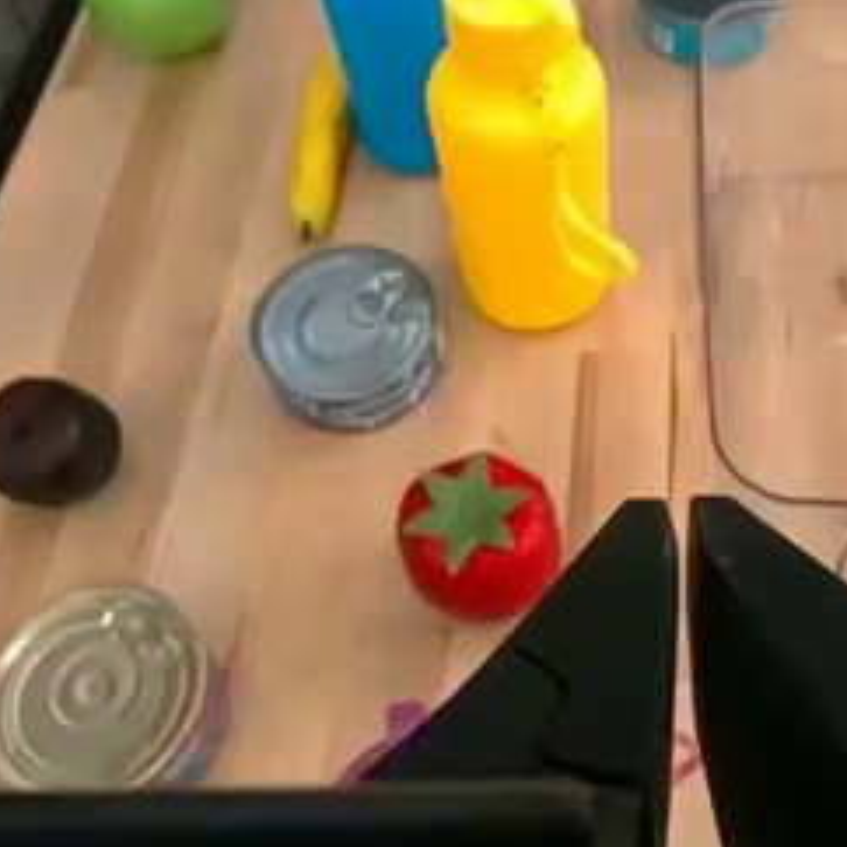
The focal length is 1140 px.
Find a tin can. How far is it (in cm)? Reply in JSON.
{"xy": [96, 712], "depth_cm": 41.3}
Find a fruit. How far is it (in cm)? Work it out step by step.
Location: (477, 519)
Edges: (406, 569), (551, 507)
Size in pixels = sqrt((551 - 406)**2 + (569 - 507)**2) = 158 px
Actual size ~ 5.9 cm
Depth = focal length * actual size / size in pixels = 1140 * 5.9 / 158 = 42.6 cm
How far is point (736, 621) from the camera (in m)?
0.083
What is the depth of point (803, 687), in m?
0.069
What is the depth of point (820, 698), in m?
0.067
